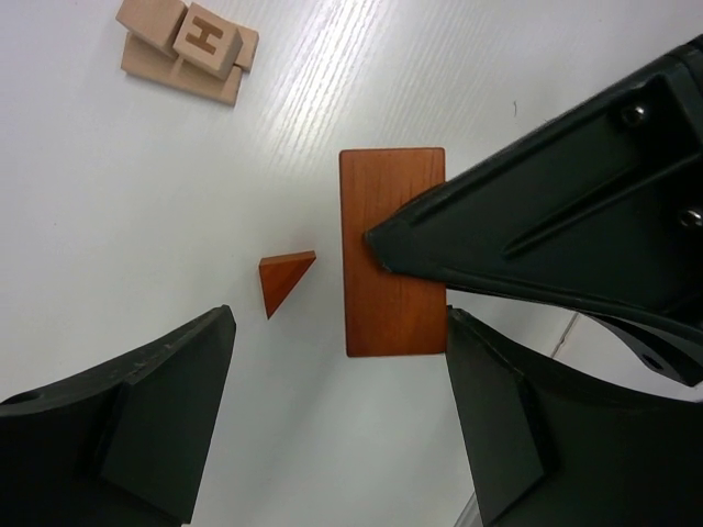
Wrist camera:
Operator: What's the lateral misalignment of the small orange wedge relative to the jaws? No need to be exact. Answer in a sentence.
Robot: The lateral move that lines the hand up with the small orange wedge is 45mm left.
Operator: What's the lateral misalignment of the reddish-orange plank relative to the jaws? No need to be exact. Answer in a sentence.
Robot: The lateral move that lines the hand up with the reddish-orange plank is 16mm right.
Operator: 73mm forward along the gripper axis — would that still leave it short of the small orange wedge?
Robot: Yes.
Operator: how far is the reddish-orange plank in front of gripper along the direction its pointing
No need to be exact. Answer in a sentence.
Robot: Ignoring sideways offset, the reddish-orange plank is ahead of the fingertips along the approach axis by 11mm.
